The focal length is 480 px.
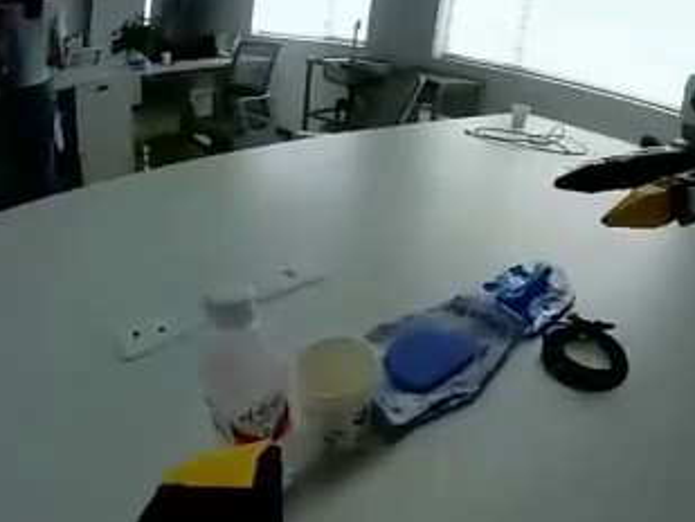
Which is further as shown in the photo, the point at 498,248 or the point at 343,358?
the point at 498,248

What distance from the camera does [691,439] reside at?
1.173 ft

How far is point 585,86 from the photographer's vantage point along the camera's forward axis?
2.174 m

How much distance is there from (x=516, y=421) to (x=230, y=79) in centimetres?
331.1

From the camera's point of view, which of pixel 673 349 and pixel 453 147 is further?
pixel 453 147

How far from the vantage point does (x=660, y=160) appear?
31.8 cm

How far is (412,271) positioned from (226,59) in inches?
128.84

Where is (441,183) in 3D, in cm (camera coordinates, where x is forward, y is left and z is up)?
(101.6, -20.5, 17.1)

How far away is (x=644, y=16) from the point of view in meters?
1.813

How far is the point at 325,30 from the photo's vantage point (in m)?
3.620

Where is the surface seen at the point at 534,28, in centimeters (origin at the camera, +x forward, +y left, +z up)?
(231.9, -99.3, 134.5)

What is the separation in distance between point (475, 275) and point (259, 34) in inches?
173.15

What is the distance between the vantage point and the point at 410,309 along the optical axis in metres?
0.585

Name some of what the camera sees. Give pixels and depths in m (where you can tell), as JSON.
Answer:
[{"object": "coiled black cable", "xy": [585, 358]}, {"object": "blue plastic packet", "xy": [453, 347], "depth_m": 0.500}, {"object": "paper cup", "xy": [331, 390], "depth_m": 0.354}, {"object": "water bottle", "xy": [241, 370]}]

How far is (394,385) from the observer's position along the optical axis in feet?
1.496

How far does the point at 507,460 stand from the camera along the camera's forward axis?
373 mm

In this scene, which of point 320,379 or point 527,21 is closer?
point 320,379

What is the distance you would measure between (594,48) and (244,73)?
2335 mm
